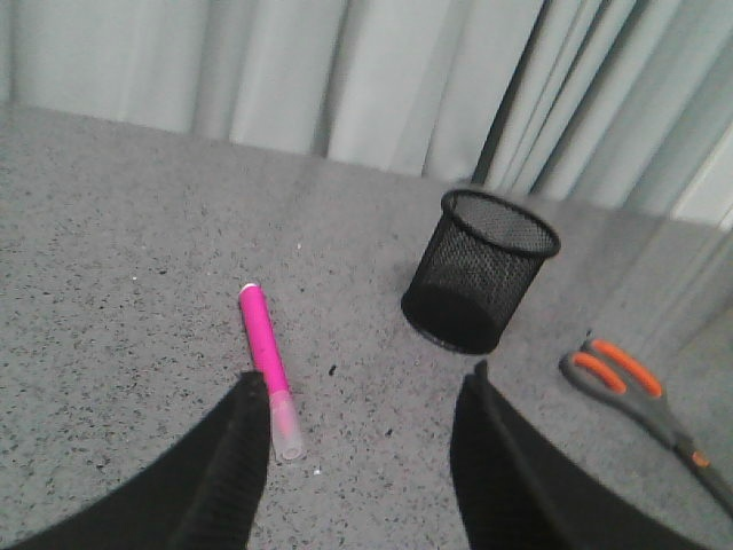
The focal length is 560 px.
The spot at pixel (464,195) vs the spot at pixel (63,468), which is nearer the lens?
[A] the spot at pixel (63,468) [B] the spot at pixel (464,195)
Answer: A
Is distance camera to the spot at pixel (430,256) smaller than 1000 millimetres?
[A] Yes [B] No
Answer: A
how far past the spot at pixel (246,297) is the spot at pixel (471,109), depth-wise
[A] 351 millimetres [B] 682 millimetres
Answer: A
